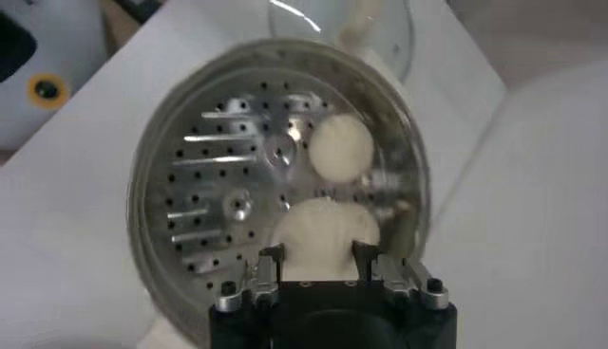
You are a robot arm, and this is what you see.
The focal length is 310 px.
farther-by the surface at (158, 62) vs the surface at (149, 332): 179 mm
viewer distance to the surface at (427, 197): 359 mm
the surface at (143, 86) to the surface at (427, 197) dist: 399 mm
